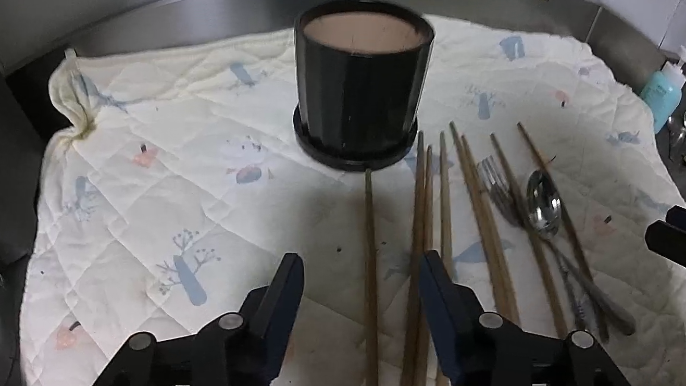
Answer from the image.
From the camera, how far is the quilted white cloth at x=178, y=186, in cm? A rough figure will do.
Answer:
~24 centimetres
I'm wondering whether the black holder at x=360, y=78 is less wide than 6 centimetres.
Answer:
no
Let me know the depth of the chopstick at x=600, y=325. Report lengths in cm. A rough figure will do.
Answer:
~18 centimetres
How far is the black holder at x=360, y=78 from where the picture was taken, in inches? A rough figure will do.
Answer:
~8 inches
